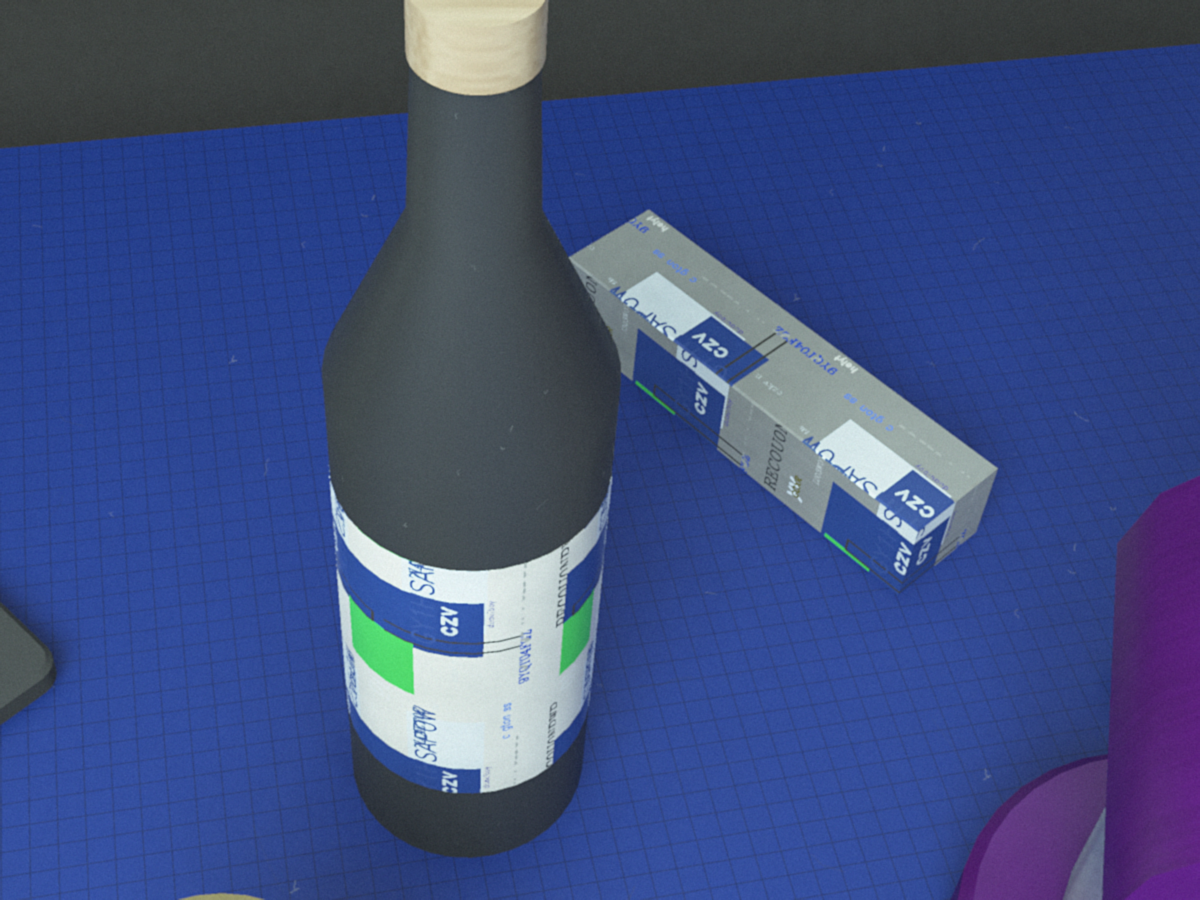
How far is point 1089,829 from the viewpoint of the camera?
0.563 meters

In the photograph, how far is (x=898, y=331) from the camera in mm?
750

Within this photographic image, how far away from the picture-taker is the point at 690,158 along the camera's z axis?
2.669 feet

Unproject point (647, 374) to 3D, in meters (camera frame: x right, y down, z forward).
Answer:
(0.018, -0.029, 0.711)

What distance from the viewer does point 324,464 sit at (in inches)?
26.98

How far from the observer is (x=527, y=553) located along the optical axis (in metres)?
0.469

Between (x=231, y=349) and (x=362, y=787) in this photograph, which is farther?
(x=231, y=349)

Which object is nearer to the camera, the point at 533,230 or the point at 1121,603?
the point at 533,230

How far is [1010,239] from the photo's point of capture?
791 millimetres

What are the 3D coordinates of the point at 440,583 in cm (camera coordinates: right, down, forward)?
(-4.1, 3.4, 47.4)

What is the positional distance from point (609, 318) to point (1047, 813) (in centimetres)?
25.6

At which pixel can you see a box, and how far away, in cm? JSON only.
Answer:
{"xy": [785, 403], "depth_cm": 66.7}

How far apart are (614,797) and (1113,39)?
0.629 meters

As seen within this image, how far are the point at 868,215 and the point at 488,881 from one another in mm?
356

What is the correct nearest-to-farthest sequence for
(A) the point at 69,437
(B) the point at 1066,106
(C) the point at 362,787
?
(C) the point at 362,787 → (A) the point at 69,437 → (B) the point at 1066,106

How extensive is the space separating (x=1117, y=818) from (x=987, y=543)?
0.812 ft

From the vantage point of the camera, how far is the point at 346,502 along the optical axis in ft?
1.555

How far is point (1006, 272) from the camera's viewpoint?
77.7 centimetres
